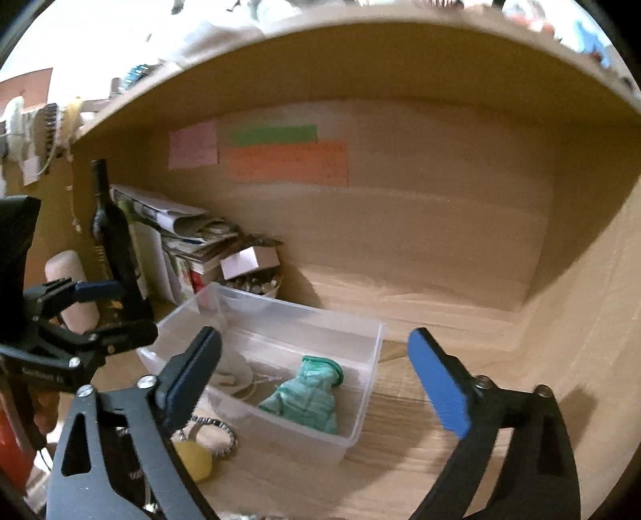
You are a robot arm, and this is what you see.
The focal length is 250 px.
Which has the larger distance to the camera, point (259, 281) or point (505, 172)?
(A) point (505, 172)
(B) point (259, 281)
(B)
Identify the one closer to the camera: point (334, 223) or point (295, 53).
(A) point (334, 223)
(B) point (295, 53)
(B)
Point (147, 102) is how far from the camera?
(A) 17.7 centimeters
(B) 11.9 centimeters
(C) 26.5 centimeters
(A)
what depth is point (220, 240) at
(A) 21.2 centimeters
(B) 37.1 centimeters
(B)
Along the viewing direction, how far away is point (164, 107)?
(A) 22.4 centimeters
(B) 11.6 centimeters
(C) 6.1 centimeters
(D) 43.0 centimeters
(A)
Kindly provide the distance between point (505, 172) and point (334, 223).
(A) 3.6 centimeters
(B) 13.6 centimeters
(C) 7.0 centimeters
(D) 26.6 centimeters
(D)
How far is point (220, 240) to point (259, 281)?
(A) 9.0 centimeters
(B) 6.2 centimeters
(A)
